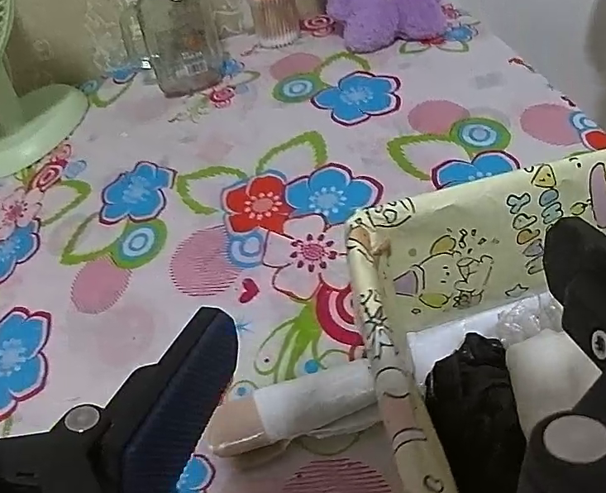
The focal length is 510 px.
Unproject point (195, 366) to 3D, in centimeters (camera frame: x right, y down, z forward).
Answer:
(-2.4, 2.6, 10.5)

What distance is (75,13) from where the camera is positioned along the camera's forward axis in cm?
57.3

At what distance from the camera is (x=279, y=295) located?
319 mm

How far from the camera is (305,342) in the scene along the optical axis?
29.1cm

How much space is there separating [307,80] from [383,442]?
372 millimetres

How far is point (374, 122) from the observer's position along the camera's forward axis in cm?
42.3

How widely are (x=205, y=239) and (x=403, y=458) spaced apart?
10.10 inches

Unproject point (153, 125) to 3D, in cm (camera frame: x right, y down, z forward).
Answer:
(-15.9, -11.8, 50.2)

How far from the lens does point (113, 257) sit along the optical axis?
375 millimetres

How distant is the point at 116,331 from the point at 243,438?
0.430 ft

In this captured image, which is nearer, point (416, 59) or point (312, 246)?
point (312, 246)

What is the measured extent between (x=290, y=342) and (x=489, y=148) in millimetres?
215

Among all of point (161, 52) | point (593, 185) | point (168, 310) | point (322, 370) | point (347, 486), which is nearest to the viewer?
point (593, 185)

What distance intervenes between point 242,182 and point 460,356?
0.241m

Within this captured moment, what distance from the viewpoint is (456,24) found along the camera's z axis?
538 mm

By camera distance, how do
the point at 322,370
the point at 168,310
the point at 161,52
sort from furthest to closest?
the point at 161,52
the point at 168,310
the point at 322,370

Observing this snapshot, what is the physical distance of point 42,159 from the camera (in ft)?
1.675

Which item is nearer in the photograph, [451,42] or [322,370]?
[322,370]

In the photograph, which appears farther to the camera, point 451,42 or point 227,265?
point 451,42

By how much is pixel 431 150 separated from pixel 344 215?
0.309 ft

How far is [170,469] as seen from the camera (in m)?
0.093

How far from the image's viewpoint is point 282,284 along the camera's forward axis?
1.067 ft

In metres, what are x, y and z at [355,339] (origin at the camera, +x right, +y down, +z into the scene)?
(0.028, 0.053, 0.285)
